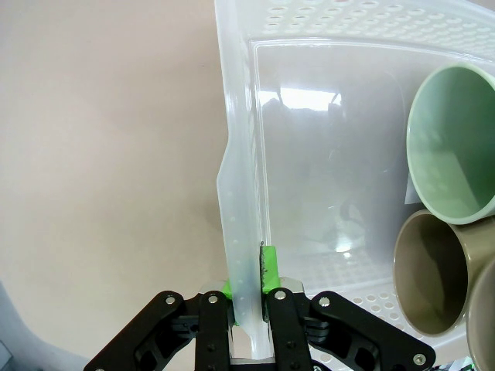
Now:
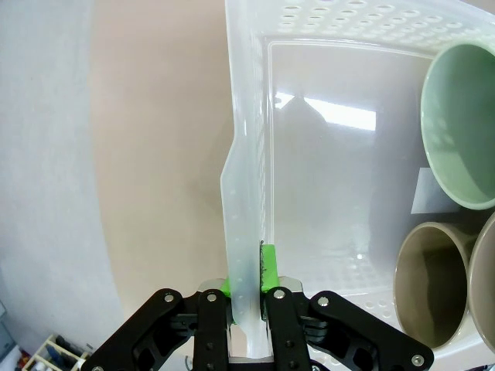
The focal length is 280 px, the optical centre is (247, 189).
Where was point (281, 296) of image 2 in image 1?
on the gripper
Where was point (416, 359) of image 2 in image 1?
on the gripper
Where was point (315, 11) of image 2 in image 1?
moved
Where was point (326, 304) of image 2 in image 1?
on the gripper
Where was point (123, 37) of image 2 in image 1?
out of view
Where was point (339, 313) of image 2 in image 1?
on the gripper
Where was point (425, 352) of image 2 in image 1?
on the gripper
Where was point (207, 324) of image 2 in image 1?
on the gripper
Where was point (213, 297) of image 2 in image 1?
on the gripper
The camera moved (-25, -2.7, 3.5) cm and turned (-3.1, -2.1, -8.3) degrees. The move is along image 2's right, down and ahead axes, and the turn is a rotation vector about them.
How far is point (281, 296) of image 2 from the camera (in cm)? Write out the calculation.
In image 1: it moves with the camera, so can't triangulate
Depth ≈ 10.7 cm
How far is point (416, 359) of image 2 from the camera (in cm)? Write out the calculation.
In image 1: it moves with the camera, so can't triangulate
Depth ≈ 6.5 cm
